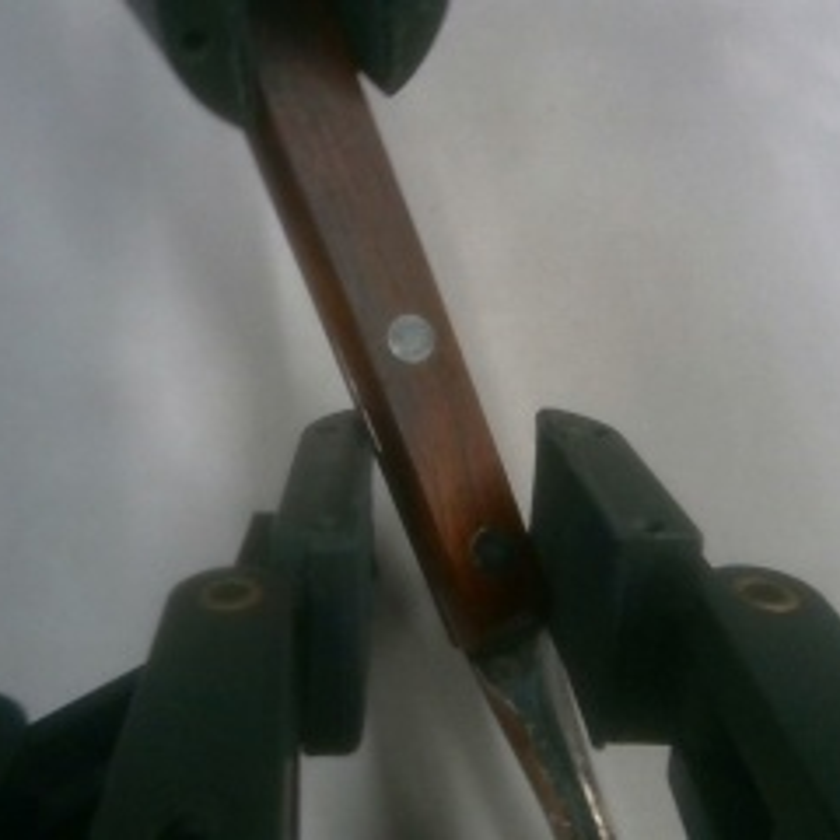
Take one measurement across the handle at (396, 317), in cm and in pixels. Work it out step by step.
Actual size ≈ 1.2 cm
Endpoints: (333, 341), (444, 299)
Size in the image = √((444 - 333)² + (341 - 299)²) = 119 px
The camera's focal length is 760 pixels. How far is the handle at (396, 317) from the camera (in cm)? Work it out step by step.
Distance from the camera = focal length · actual size / size in the image = 760 · 1.2 / 119 = 7.7 cm
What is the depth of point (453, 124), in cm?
14.4
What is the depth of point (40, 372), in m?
0.115
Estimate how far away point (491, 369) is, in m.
0.130
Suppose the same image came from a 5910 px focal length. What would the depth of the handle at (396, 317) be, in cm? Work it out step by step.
Distance from the camera = focal length · actual size / size in the image = 5910 · 1.2 / 119 = 59.6 cm
